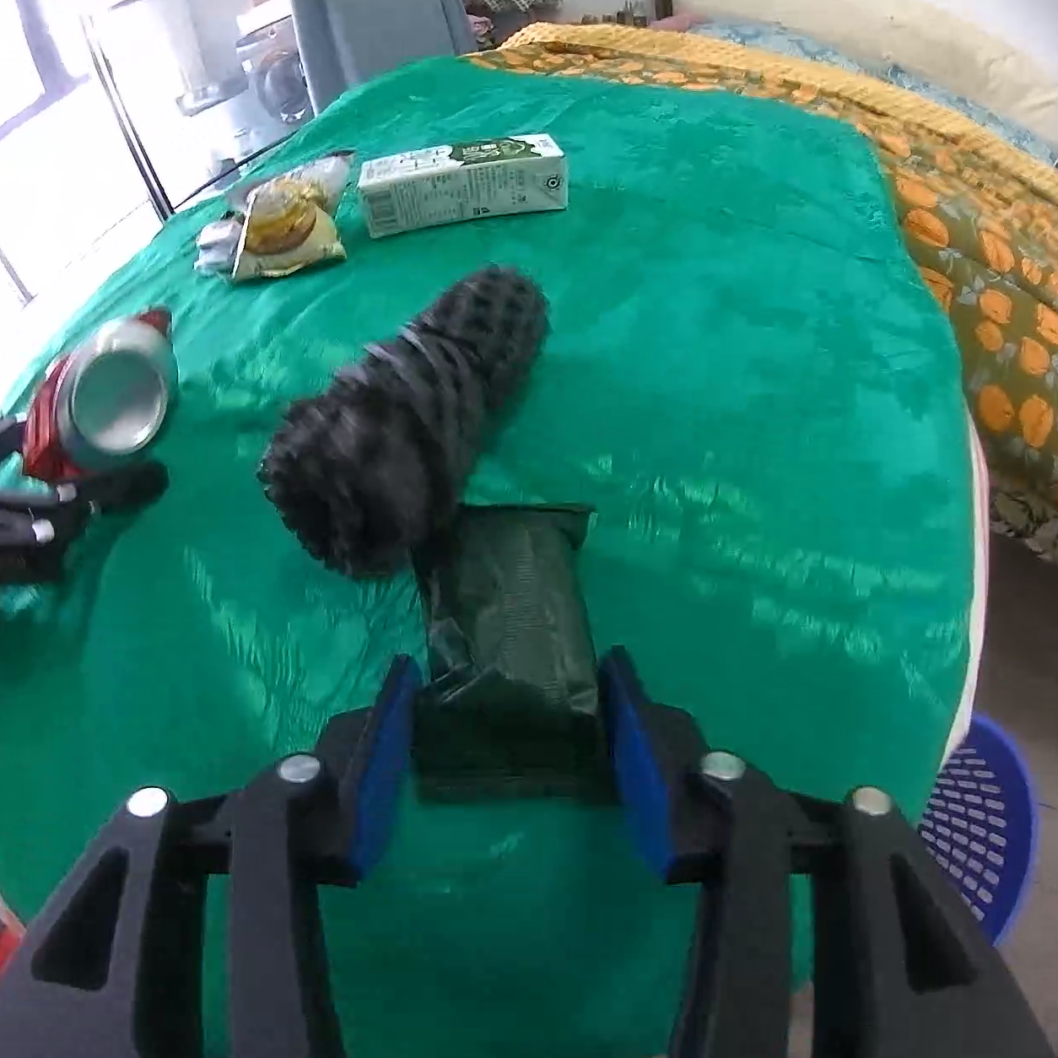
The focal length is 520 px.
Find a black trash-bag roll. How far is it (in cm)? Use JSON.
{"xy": [505, 713], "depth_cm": 10.2}
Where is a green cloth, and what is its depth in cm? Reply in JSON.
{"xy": [745, 378], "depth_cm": 17.2}
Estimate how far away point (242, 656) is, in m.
0.137
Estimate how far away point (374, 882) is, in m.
0.103
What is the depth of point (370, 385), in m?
0.115
